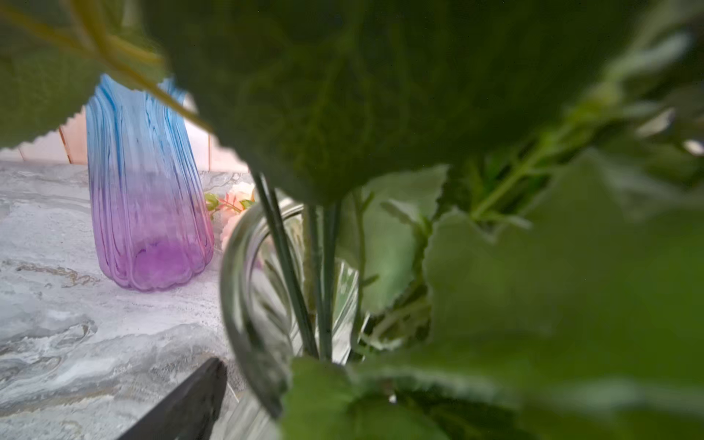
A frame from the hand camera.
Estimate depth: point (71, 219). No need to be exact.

About 12 inches

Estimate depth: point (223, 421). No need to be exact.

About 8 inches

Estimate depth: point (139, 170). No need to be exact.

About 8 inches

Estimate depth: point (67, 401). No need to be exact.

About 7 inches

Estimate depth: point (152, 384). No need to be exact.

About 8 inches

